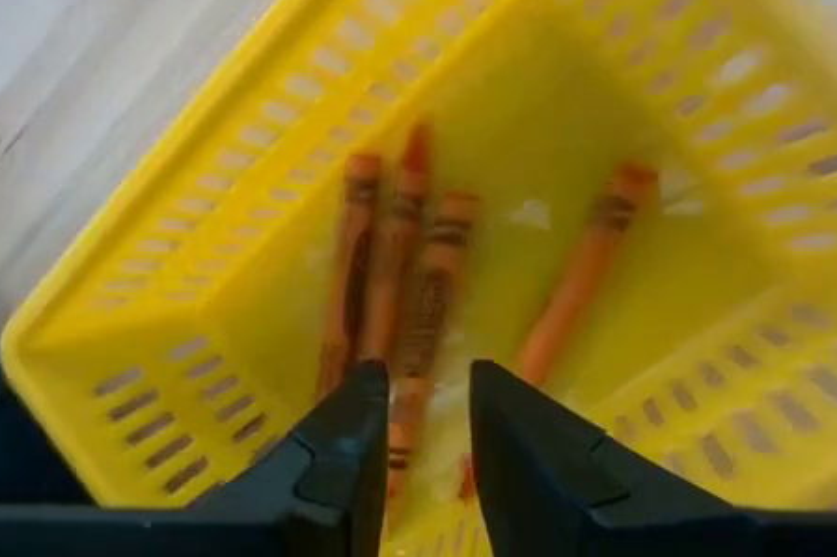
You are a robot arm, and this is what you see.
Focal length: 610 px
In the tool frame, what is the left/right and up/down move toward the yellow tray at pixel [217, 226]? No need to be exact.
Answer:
Left 2 inches, up 1 inch.
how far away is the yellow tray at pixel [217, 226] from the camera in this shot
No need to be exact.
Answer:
6 inches.
